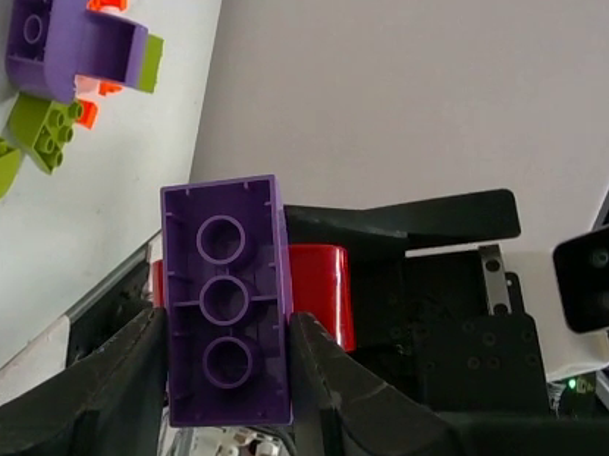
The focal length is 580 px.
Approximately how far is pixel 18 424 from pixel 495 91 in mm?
764

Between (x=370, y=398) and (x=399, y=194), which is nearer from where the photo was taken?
(x=370, y=398)

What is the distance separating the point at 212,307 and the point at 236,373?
0.73 inches

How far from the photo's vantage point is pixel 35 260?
0.363 metres

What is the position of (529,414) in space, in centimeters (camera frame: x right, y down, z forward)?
(8.8, 7.4, 22.9)

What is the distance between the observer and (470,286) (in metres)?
0.267

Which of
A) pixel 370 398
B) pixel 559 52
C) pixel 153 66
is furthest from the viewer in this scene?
pixel 559 52

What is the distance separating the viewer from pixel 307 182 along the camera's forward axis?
79.8 cm

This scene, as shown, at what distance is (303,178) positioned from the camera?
2.612ft

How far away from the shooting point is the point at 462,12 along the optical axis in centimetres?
73.2

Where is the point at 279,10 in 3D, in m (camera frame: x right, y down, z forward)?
(-0.033, -0.275, 0.743)

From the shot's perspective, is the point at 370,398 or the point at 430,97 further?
the point at 430,97

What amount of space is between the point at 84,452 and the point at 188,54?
59.7 centimetres

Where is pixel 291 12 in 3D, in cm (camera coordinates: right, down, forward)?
(-1.8, -27.3, 74.3)

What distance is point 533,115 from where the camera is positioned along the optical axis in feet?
2.500

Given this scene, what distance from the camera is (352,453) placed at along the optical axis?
6.1 centimetres

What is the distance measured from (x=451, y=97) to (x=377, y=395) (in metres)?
0.718

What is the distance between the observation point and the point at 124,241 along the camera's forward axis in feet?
1.783

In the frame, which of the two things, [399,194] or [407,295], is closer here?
[407,295]

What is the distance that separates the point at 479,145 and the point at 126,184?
472 mm

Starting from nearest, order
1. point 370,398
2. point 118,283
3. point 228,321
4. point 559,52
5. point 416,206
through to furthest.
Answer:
point 370,398 → point 228,321 → point 416,206 → point 118,283 → point 559,52

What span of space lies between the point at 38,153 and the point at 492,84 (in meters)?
0.605

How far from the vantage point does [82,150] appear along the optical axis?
399mm
